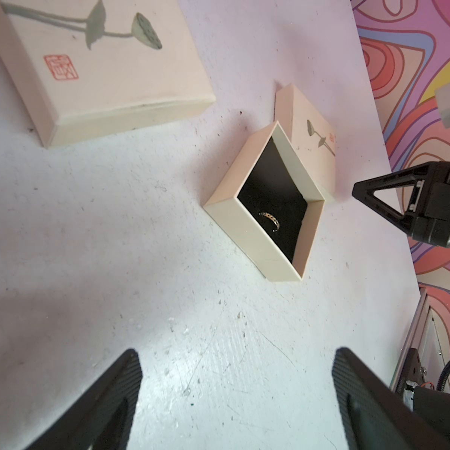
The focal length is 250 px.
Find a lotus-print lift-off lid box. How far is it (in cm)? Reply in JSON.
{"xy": [104, 63], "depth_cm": 10.5}
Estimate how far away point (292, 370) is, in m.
0.216
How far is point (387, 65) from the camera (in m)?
0.555
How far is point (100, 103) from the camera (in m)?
0.101
